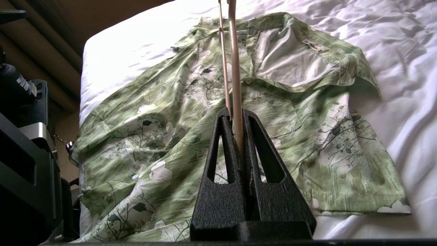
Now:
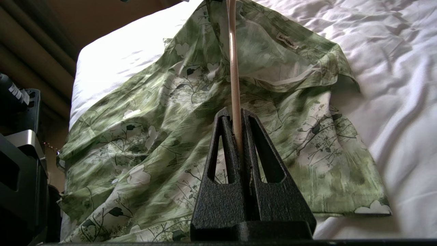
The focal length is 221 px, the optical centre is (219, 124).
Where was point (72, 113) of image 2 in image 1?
[82, 106]
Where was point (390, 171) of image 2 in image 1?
[408, 172]
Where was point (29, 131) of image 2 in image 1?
[40, 123]
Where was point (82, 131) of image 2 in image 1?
[96, 125]
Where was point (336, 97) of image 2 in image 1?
[353, 99]
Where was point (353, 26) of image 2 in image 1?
[368, 26]
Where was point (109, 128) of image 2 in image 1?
[125, 123]
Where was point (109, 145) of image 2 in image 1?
[126, 140]
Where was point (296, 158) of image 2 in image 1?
[317, 158]
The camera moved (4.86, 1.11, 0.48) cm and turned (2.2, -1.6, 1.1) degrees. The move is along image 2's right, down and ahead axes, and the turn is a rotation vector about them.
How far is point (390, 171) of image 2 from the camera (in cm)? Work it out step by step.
Match in image 1: (408, 172)
Lens distortion: small
Without the rotation = (408, 172) rotated by (-2.2, 1.6, -1.1) degrees = (422, 178)
Shift in x = 422 - 390 = 32 px
Pixels from centre = 422 - 219 = 203 px
Depth = (focal length * move right - pixels from centre * move ahead) / shift = (221 * 4.86 - 203 * 0.48) / 32 = (1074.06 - 97.44) / 32 = 976.62 / 32 = 30.5 cm
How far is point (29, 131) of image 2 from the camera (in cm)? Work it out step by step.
Match in image 1: (40, 123)
Lens distortion: small
Without the rotation = (40, 123) rotated by (-2.2, 1.6, -1.1) degrees = (50, 135)
Shift in x = 50 - 29 = 21 px
Pixels from centre = 50 - 219 = -169 px
Depth = (focal length * move right - pixels from centre * move ahead) / shift = (221 * 4.86 - (-169) * 0.48) / 21 = (1074.06 - (-81.12)) / 21 = 1155.18 / 21 = 55.0 cm
